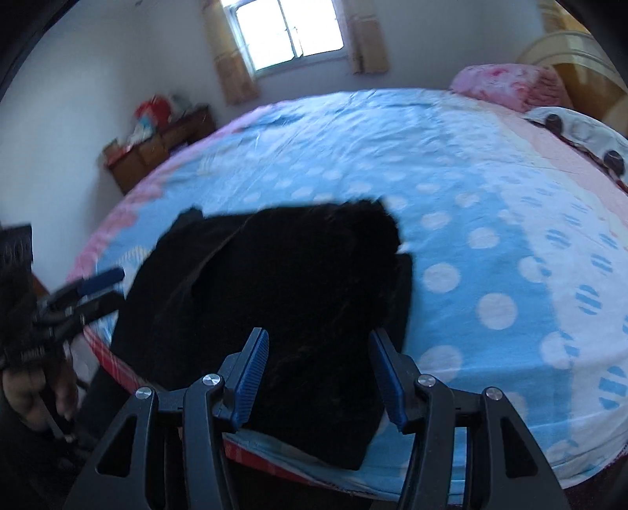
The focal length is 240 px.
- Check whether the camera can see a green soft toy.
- no
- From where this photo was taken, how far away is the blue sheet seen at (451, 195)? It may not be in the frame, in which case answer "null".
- That's 24.2 cm.
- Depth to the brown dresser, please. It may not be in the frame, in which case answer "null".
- That's 155.0 cm.
